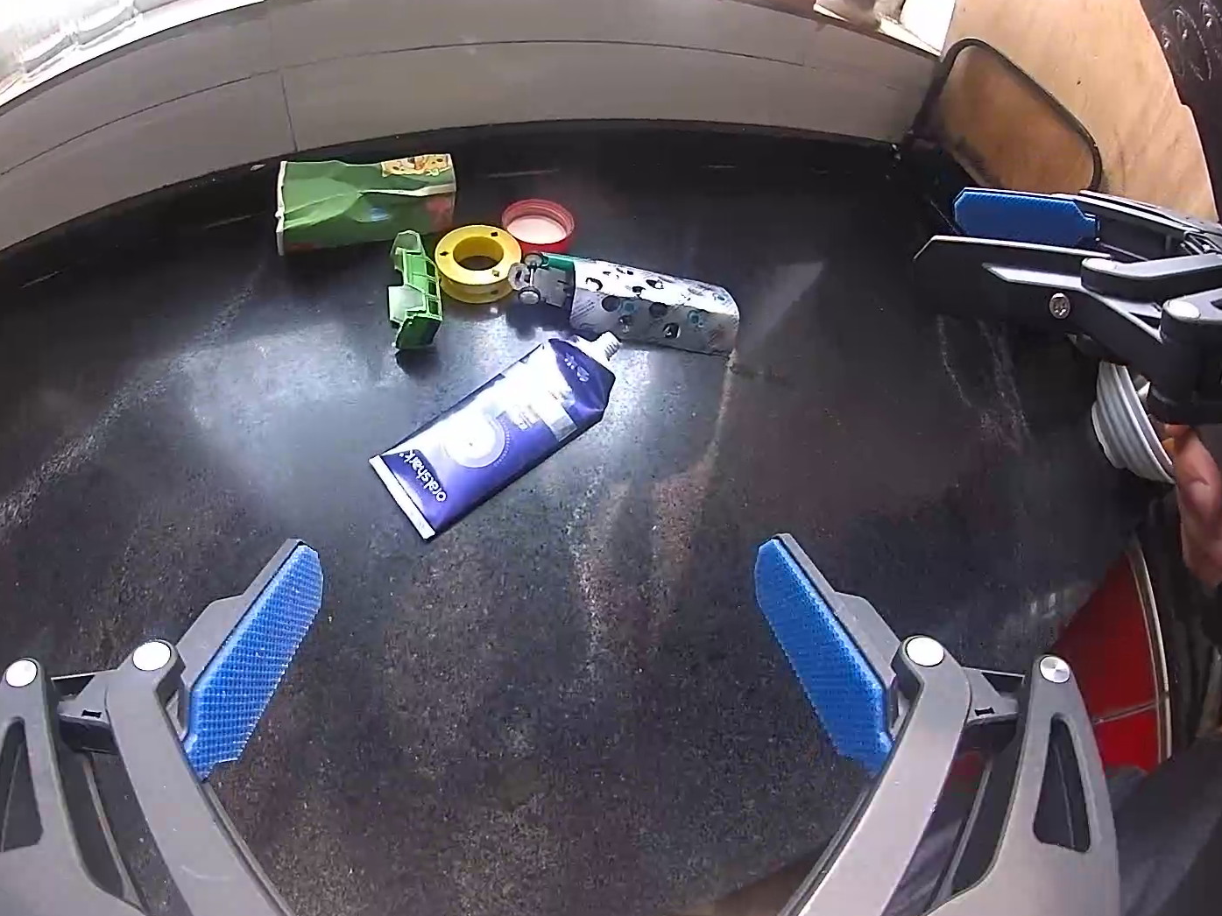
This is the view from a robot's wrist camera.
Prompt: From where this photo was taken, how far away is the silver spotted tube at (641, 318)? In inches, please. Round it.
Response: 13 in

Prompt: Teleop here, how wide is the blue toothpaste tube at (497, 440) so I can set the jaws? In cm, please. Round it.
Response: 5 cm

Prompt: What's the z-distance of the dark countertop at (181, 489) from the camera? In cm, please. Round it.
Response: 25 cm

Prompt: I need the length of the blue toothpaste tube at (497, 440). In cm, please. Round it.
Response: 14 cm

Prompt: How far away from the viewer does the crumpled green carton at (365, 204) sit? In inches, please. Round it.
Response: 13 in

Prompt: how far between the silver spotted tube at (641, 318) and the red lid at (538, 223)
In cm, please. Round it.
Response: 11 cm

